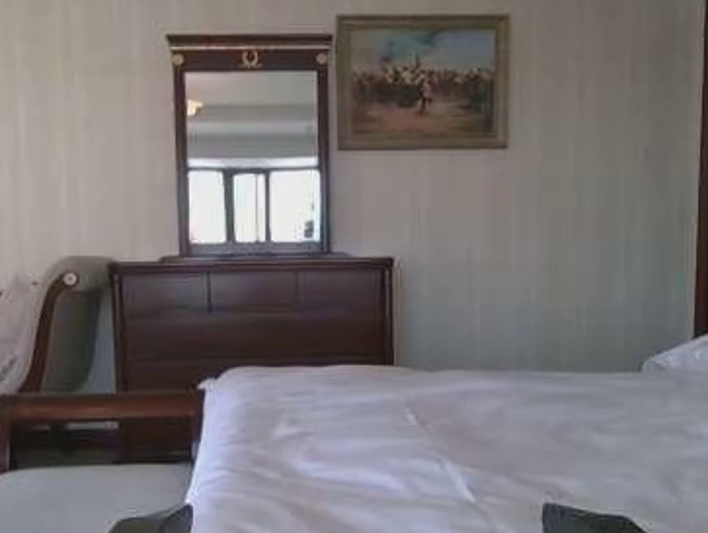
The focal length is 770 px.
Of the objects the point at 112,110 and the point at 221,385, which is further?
the point at 112,110

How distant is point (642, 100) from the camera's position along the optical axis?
3838 millimetres

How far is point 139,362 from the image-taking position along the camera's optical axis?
311.0 centimetres

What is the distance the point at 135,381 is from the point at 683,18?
3066mm

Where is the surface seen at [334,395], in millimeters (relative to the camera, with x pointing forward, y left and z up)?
(1363, 35, -231)

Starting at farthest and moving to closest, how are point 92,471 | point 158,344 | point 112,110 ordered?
1. point 112,110
2. point 158,344
3. point 92,471

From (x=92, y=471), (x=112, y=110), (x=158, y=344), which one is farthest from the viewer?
(x=112, y=110)

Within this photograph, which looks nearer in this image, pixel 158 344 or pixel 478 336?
pixel 158 344

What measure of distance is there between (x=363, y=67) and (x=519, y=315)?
139.4cm

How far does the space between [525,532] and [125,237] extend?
10.461ft

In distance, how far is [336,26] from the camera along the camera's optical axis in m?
3.680

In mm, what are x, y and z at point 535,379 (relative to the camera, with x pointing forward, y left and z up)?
(1544, -364, -229)

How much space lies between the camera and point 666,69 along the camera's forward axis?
384.7 centimetres

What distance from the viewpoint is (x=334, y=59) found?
3.678 metres

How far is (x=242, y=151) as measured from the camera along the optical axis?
3599mm

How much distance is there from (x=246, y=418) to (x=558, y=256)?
282.4cm

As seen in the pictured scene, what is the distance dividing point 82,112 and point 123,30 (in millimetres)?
416

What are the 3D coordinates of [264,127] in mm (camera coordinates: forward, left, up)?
(3608, 415, 630)

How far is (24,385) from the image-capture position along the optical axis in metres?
2.810

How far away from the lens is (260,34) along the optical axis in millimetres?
3638

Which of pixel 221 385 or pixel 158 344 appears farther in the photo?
pixel 158 344

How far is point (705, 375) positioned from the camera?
165.8 cm

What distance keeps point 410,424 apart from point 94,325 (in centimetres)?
249.0
